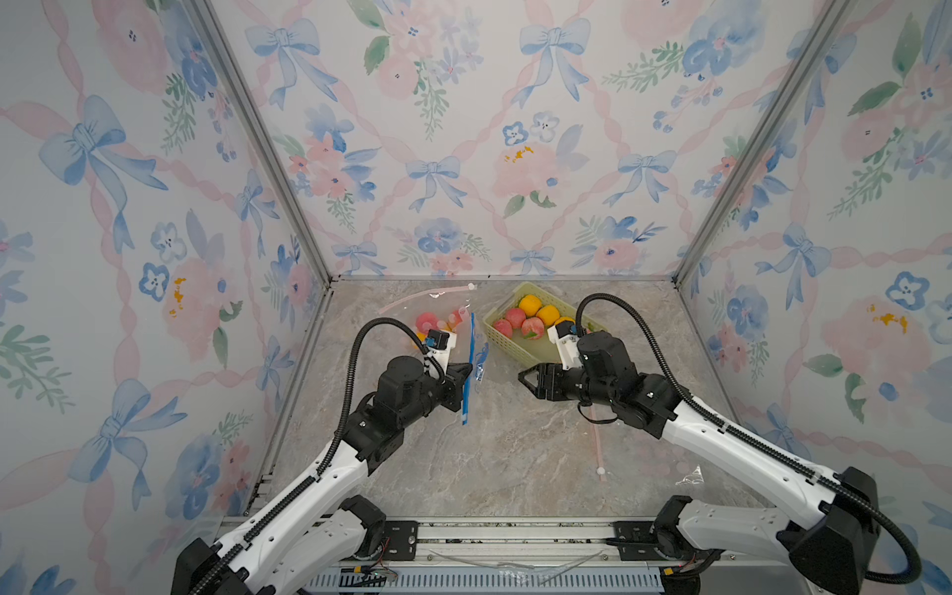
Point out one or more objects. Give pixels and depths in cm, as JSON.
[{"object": "pink peach green leaf", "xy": [530, 326], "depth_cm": 102.9}, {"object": "pink peach", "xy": [515, 316], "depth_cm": 104.9}]
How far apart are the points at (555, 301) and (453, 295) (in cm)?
32.4
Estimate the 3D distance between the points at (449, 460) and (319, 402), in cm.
37.1
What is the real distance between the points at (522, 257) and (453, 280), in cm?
23.8
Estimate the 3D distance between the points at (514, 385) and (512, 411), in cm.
7.5
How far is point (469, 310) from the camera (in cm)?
100.9
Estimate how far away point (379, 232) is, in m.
1.124
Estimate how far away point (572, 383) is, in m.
0.643
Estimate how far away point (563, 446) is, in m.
0.885
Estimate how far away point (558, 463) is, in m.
0.857
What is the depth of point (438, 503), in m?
0.804
